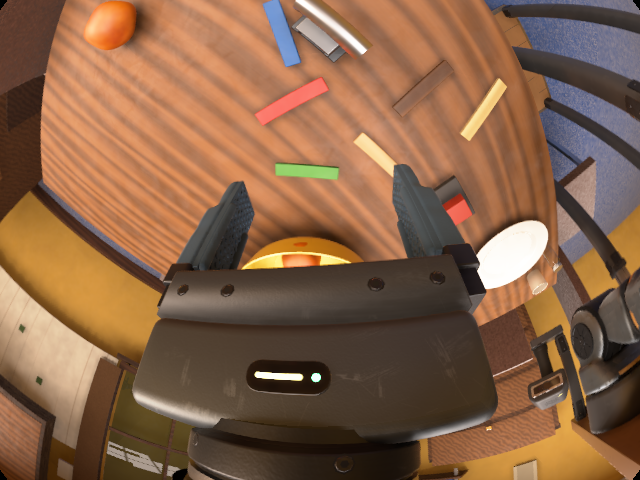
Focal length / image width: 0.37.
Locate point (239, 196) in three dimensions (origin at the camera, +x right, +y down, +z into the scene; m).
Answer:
(-0.049, -0.027, 0.138)

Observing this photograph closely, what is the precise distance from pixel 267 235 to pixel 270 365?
1.733 feet

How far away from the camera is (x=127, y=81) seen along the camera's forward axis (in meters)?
0.285

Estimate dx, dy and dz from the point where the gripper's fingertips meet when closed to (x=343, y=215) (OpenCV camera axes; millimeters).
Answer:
(51, -20, 360)

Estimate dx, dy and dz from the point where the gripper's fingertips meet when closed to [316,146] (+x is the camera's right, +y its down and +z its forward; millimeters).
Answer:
(-6, -135, 253)

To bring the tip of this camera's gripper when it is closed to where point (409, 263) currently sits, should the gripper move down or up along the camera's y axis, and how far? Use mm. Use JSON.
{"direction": "down", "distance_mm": 39}

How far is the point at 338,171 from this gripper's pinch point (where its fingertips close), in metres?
0.297

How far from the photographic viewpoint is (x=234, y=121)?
0.370 metres

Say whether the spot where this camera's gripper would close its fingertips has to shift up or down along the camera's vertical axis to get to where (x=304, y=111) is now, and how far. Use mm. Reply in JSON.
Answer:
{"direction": "up", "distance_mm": 183}

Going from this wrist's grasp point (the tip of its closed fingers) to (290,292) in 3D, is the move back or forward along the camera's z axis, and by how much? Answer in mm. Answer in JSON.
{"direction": "back", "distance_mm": 86}

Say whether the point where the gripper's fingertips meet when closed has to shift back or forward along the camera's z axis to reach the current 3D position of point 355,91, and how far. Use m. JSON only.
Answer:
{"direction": "forward", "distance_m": 0.180}

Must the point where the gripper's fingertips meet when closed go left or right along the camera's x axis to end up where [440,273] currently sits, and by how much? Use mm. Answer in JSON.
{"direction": "right", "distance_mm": 34}

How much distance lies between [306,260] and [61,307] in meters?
2.634

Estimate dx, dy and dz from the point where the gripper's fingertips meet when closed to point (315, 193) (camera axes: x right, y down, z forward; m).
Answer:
(-0.009, -0.062, 0.324)

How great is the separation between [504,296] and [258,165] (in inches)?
38.70

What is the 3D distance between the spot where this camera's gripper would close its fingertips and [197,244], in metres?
0.083

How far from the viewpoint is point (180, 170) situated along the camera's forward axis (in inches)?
17.27

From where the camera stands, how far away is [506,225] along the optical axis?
1.625 ft

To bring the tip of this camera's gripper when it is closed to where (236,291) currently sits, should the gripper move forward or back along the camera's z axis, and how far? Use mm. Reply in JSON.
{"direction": "back", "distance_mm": 84}

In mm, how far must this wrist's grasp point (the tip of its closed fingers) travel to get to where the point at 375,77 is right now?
291
